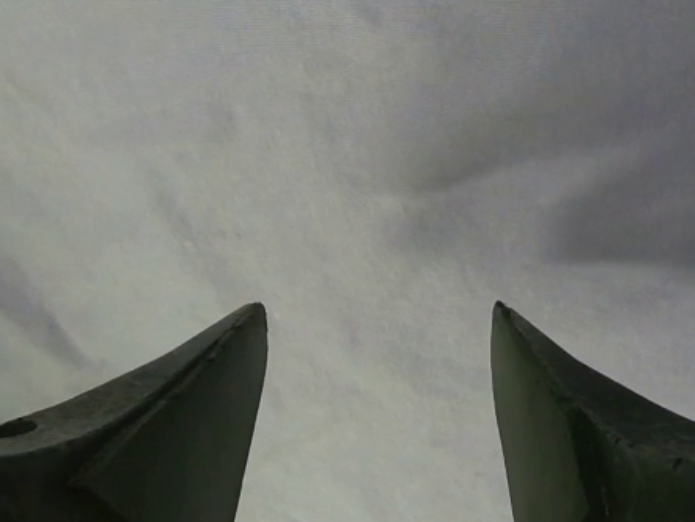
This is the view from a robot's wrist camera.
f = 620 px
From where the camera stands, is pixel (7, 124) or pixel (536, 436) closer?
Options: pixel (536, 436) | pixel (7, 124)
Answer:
pixel (536, 436)
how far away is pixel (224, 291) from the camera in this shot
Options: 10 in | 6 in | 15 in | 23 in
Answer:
10 in
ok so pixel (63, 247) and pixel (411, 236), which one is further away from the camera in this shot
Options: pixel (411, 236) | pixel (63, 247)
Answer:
pixel (63, 247)
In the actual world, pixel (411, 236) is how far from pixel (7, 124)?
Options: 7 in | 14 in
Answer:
7 in
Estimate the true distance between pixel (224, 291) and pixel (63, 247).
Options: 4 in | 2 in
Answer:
4 in
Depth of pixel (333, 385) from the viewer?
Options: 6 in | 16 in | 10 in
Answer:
10 in
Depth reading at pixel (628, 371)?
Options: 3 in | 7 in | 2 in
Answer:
7 in
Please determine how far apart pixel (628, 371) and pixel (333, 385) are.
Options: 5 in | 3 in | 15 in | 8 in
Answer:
5 in
